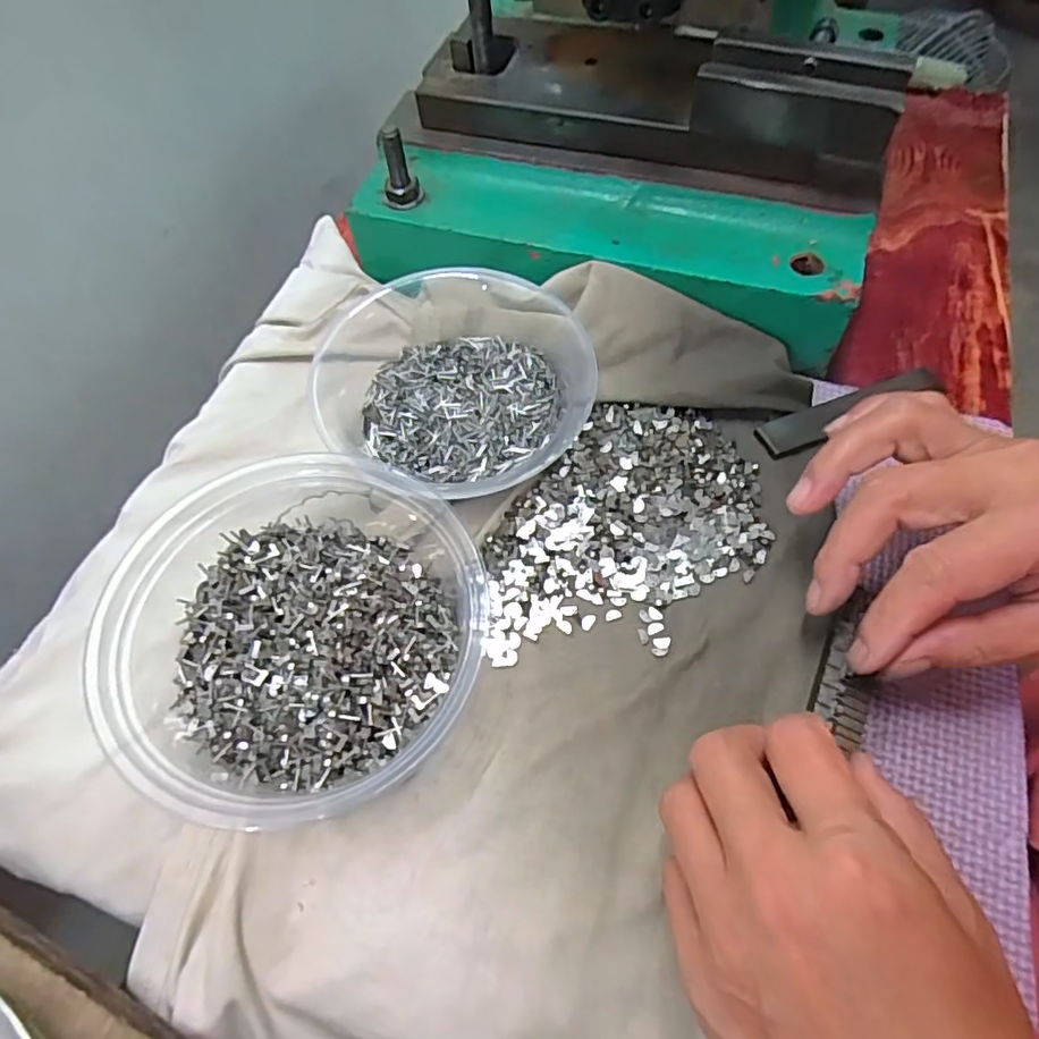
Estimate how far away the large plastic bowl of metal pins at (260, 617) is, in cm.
25.1
